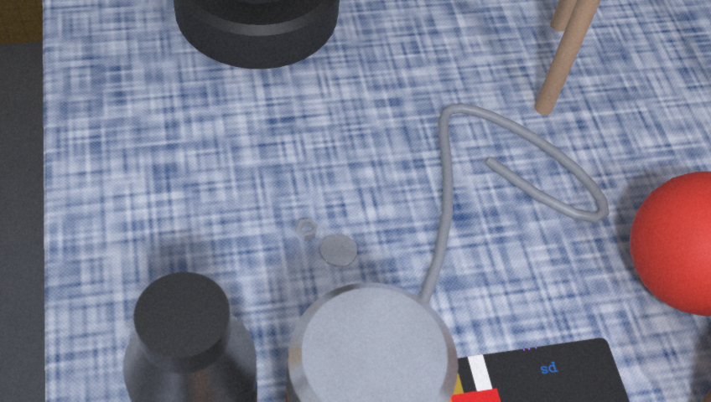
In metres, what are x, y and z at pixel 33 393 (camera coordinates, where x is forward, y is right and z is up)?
(1.286, -0.472, -0.283)

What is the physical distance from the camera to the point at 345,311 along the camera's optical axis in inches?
10.82

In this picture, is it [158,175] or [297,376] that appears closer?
[297,376]

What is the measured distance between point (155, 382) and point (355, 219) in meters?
0.185

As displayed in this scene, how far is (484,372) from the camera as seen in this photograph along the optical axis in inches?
16.20

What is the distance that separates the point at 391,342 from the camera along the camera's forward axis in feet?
0.887

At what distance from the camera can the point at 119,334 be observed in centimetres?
40.6

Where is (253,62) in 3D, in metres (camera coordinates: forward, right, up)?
(0.493, -0.057, 0.078)

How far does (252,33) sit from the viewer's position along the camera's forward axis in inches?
18.69

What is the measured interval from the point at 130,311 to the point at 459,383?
0.519ft

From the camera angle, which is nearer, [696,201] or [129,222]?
[696,201]

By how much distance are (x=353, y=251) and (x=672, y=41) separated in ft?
0.845

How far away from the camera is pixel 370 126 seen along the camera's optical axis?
0.488 meters

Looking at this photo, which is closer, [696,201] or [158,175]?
[696,201]

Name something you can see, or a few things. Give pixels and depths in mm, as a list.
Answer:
- coin (339, 250): 439 mm
- bottle (189, 345): 271 mm

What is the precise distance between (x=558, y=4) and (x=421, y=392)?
336 mm

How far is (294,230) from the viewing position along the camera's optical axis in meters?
0.446

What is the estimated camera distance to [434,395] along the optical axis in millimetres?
262
